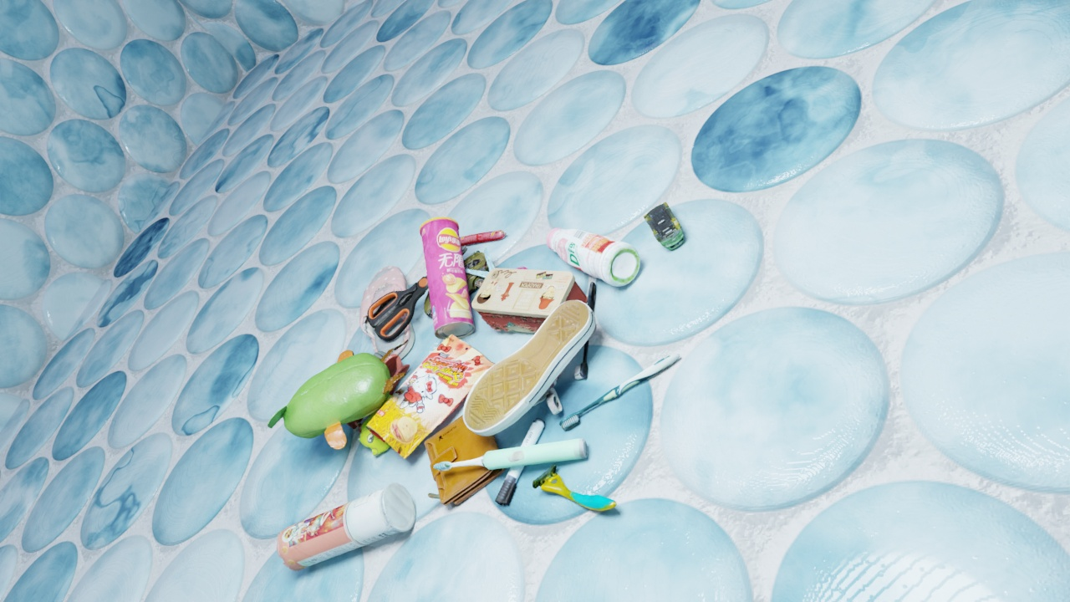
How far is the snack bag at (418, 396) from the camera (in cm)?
122.4
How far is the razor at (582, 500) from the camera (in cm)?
96.2
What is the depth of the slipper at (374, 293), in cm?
147.1
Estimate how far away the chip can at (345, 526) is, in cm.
113.8
